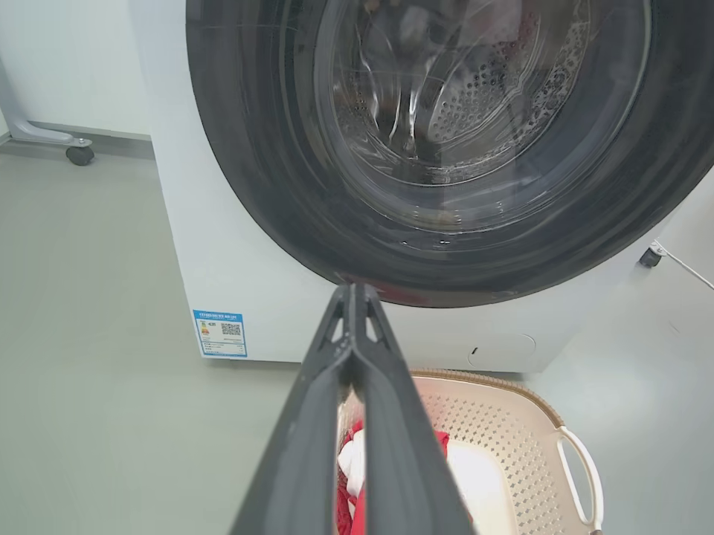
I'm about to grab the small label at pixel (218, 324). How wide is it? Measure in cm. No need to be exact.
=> about 7 centimetres
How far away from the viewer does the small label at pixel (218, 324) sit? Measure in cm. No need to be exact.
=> about 54 centimetres
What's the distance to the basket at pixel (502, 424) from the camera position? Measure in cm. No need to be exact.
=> about 52 centimetres
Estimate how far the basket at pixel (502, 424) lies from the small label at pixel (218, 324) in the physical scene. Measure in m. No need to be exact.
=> about 0.44 metres
